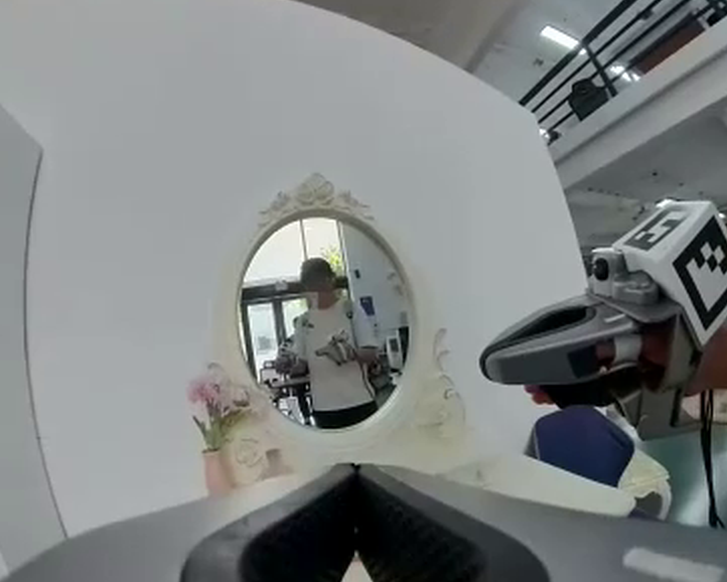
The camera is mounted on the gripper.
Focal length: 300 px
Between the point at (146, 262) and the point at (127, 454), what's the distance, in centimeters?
49.1 centimeters.
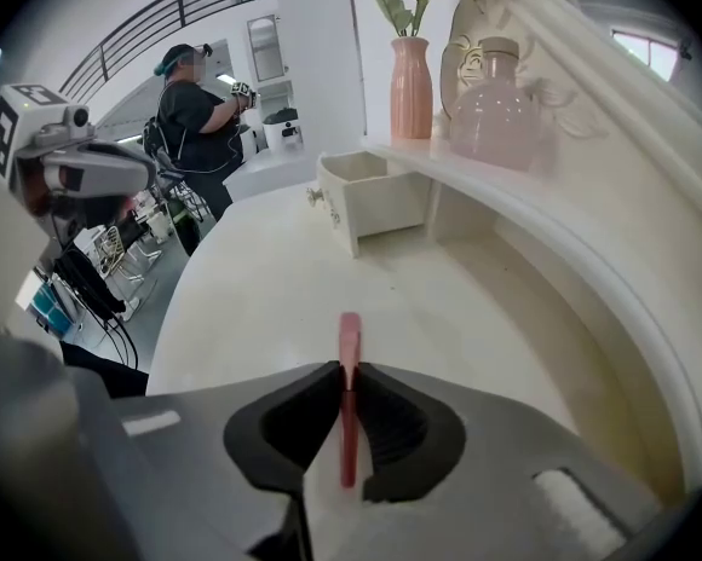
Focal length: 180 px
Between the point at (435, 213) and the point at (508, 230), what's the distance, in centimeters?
10.4 centimeters.
